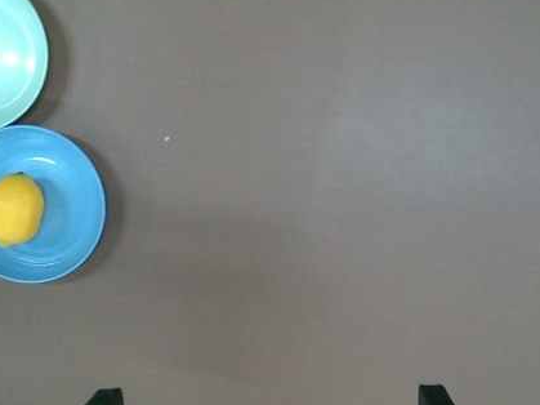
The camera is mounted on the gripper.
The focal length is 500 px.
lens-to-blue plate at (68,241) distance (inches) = 26
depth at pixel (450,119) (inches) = 24
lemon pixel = (14,208)
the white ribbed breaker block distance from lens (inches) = No white ribbed breaker block visible
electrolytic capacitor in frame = Nope
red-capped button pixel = Red-capped button not found
